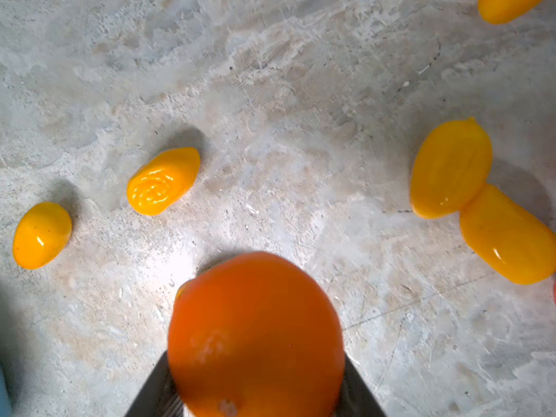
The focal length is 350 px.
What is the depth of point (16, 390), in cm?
22.0
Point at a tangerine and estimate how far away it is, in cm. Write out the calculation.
Location: (257, 351)
Edges: (180, 397), (335, 311)
Size in pixels = √((335 - 180)² + (397 - 311)²) = 177 px
Real size ≈ 3.8 cm
Depth = focal length · real size / size in pixels = 350 · 3.8 / 177 = 7.5 cm
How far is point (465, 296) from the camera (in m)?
0.15
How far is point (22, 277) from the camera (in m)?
0.21
